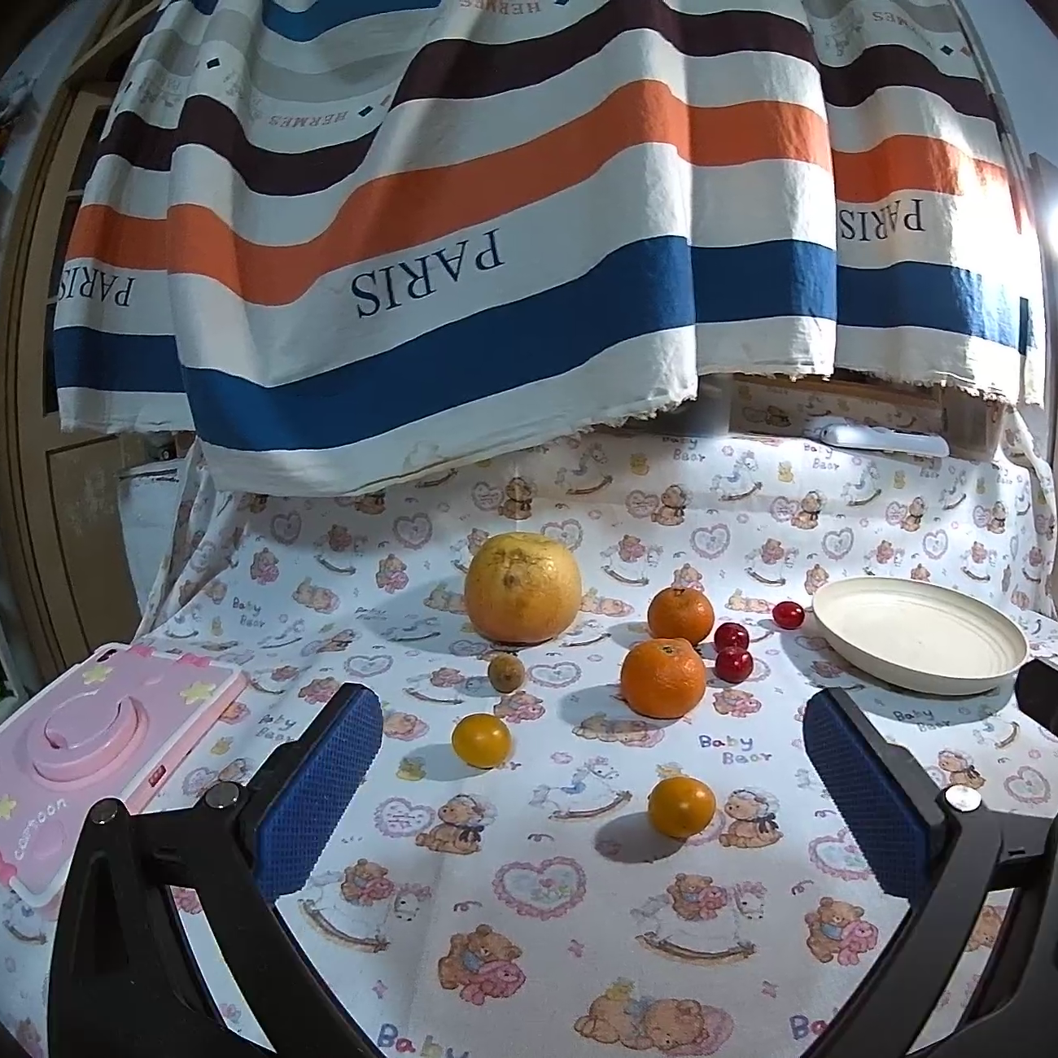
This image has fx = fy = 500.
Question: Tell me how wide the small round orange fruit at pixel x=662, y=677 is. (Unit: mm)
Answer: It measures about 49 millimeters.

Question: Say which is more distant from the camera: the small brown fruit at pixel x=503, y=670 or the cream ceramic plate at pixel x=910, y=633.
Answer: Farther: the cream ceramic plate

Question: How broad is the large yellow grapefruit at pixel x=521, y=582, in mm?
Answer: I'd say 84 millimeters.

